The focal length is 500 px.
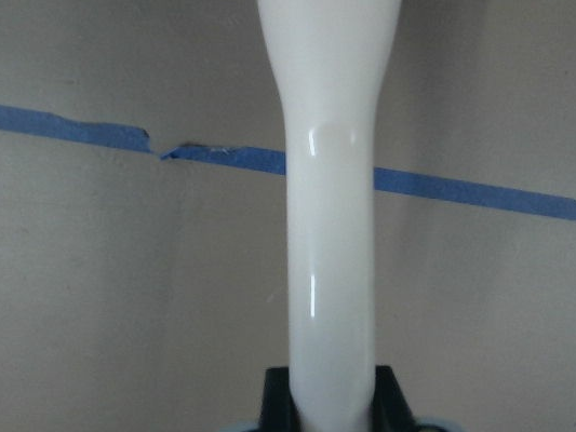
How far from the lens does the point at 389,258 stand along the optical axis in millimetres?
223

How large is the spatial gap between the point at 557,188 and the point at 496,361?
0.291ft

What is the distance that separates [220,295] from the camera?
0.747ft

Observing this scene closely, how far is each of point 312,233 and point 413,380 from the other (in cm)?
14.5

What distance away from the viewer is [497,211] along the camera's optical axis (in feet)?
0.712

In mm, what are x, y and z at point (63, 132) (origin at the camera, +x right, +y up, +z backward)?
(-90, 34, -201)

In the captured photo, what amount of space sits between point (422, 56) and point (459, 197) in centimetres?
6.1

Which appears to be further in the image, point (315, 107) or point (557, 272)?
point (557, 272)

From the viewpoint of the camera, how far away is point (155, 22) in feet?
0.617

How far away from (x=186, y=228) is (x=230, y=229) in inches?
0.75

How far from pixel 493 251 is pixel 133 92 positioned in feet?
0.549

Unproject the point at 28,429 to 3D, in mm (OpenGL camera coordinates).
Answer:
(-130, -107, -250)

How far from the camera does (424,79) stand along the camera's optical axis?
197 millimetres

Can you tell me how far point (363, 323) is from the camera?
13.8cm

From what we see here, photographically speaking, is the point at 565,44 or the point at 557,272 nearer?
the point at 565,44

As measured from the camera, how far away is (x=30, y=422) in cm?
24.9

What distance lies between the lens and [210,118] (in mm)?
201

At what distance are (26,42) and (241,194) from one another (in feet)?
0.328

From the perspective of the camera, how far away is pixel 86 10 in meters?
0.186

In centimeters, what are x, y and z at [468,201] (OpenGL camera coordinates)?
(7.7, 0.6, -21.5)

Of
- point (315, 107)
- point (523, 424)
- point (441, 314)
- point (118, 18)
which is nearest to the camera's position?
point (315, 107)

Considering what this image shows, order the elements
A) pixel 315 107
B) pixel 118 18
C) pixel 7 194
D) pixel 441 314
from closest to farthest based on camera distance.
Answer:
pixel 315 107, pixel 118 18, pixel 7 194, pixel 441 314

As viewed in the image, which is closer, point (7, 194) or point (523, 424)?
point (7, 194)
